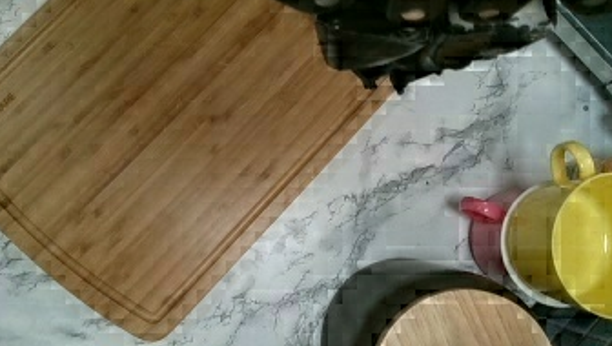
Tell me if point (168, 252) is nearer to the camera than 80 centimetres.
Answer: yes
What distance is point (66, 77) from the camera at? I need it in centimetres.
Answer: 51.9 centimetres
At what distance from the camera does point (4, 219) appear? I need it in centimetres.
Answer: 50.0 centimetres
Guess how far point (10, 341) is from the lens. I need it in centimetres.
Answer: 49.3 centimetres
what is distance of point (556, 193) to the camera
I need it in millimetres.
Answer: 446 millimetres
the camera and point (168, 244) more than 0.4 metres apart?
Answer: yes
